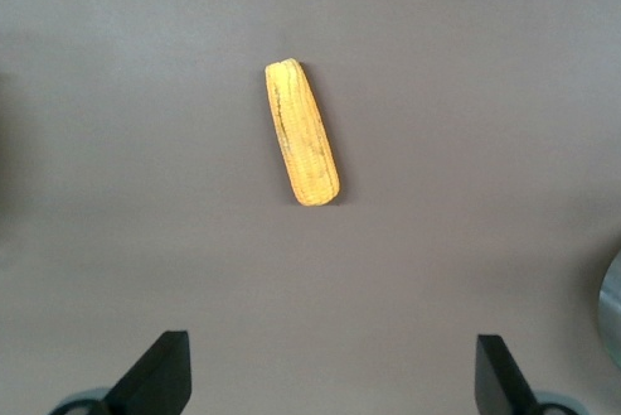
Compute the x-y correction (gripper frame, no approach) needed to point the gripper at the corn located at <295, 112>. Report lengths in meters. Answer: Left: 0.062 m / up: 0.077 m.
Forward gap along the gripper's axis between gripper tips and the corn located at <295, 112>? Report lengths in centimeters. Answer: 34.6 cm.
